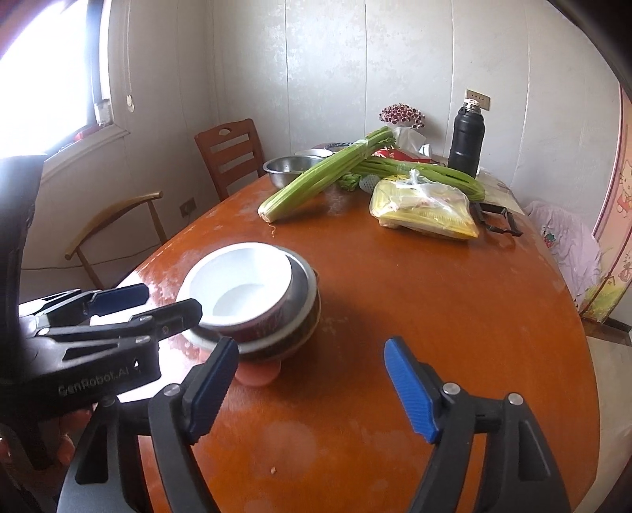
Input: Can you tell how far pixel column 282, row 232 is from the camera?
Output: Roughly 43 centimeters from the viewpoint.
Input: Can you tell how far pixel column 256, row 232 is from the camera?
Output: Roughly 44 centimeters from the viewpoint.
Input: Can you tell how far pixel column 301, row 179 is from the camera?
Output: Roughly 44 centimeters from the viewpoint.
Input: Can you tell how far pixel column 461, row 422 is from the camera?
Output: Roughly 6 centimeters from the viewpoint.
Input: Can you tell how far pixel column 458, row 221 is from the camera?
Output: Roughly 38 centimeters from the viewpoint.
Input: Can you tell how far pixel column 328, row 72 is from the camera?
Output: Roughly 84 centimeters from the viewpoint.
